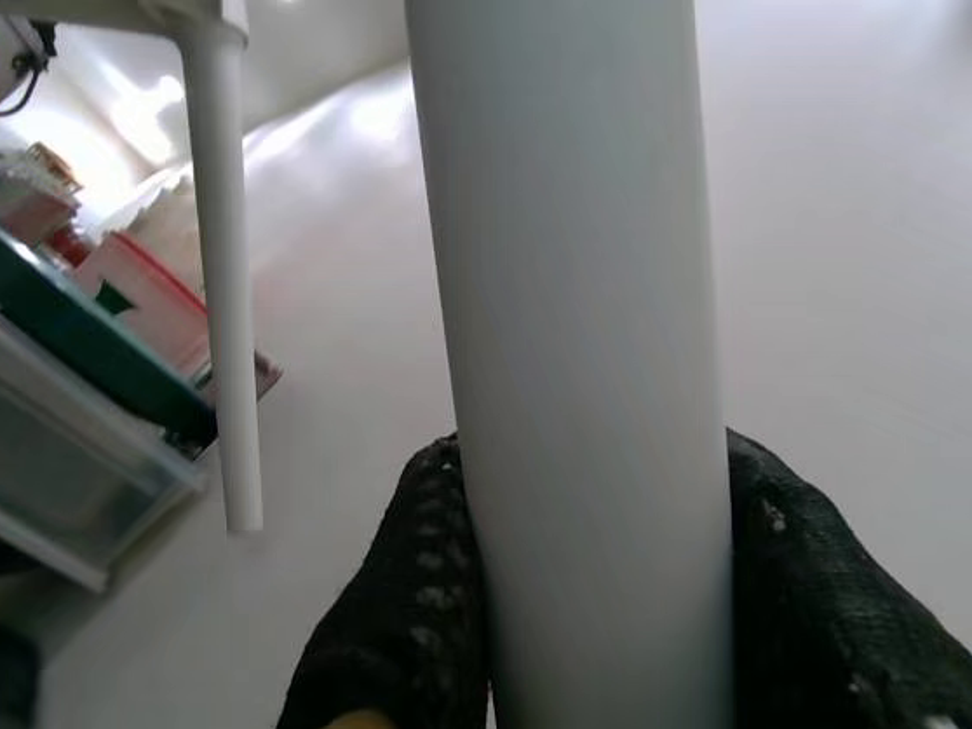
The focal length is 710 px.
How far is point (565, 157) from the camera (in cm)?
6.3
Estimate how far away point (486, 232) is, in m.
0.07
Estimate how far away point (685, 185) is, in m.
0.07
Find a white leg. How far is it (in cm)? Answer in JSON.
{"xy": [560, 121], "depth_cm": 6.2}
